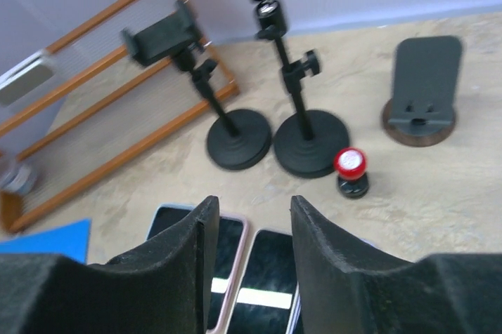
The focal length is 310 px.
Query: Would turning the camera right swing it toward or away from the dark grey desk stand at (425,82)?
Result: toward
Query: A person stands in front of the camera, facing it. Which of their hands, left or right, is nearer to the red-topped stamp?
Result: left
